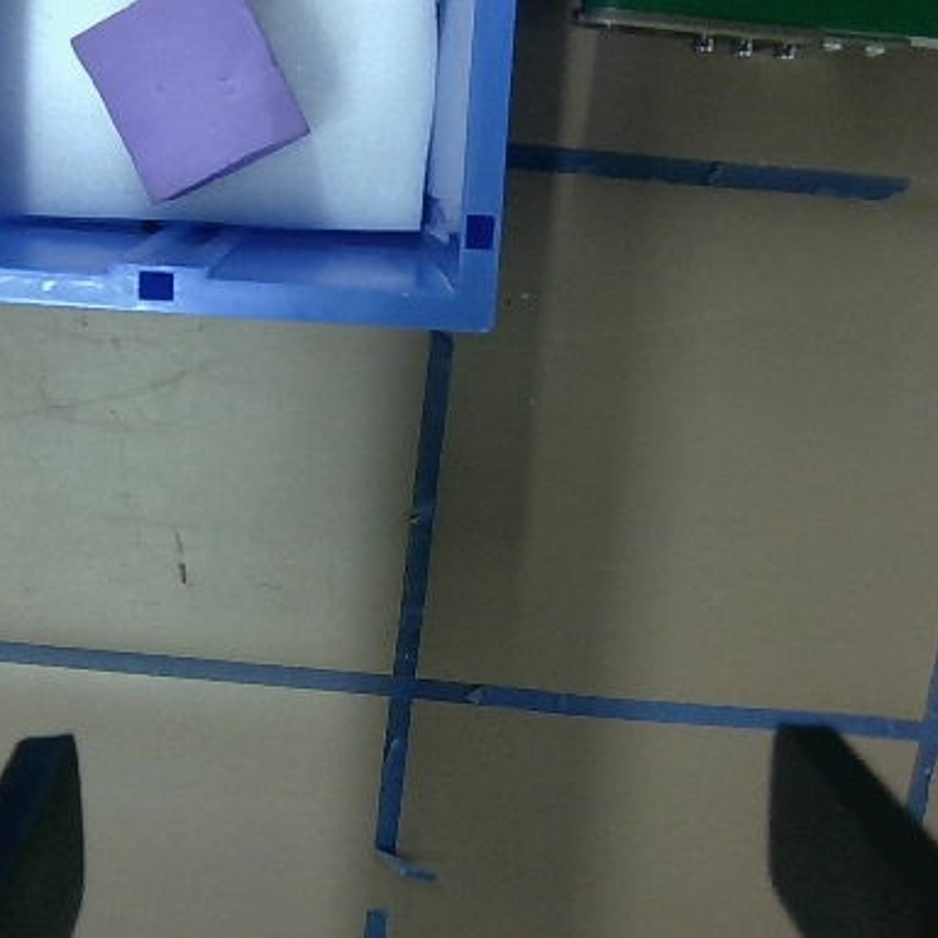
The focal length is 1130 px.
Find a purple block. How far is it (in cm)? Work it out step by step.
Position in the image: (189, 81)
Endpoints: (113, 120), (268, 42)
Span in pixels = √((268 - 113)² + (120 - 42)²) = 174 px
Real span ≈ 5.7 cm
Distance = focal length × real span / span in pixels = 1130 × 5.7 / 174 = 37.0 cm
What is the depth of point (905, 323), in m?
0.472
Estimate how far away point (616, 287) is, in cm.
47.1
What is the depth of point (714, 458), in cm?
48.4
